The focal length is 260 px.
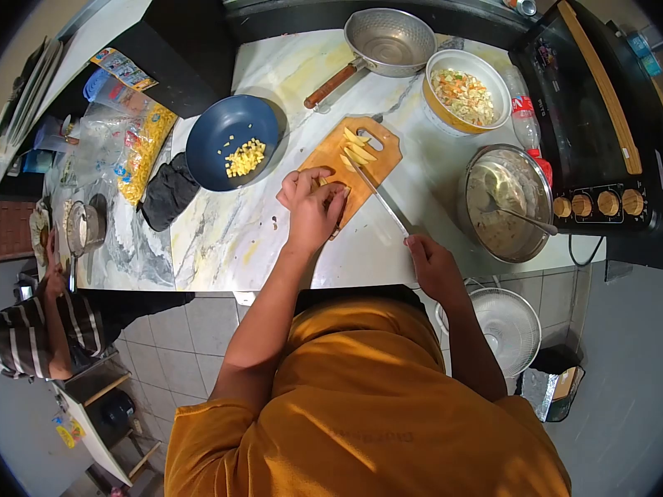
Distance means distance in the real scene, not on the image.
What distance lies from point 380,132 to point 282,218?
0.247 metres

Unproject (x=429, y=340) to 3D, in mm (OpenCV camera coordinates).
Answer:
(177, 166, 414)

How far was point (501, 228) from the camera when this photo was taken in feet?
1.408

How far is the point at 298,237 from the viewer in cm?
39.3

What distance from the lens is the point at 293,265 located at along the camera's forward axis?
0.391 m

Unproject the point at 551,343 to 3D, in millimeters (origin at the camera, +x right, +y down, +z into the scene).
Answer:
(1663, 706, 1288)

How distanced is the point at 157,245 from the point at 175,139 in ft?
0.828

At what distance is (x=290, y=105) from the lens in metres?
0.456

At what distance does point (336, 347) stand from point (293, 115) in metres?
0.430

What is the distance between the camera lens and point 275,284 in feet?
1.264

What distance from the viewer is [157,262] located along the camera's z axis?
49.7 centimetres

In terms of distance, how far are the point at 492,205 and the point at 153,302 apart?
1233 millimetres

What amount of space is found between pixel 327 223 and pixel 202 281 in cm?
30.6

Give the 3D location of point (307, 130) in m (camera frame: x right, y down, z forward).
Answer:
(-0.048, -0.231, 0.460)

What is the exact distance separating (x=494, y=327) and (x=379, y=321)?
3.010 ft

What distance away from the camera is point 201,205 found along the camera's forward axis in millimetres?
480

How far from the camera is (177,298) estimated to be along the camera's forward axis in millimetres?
1164

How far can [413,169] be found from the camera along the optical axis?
1.478ft
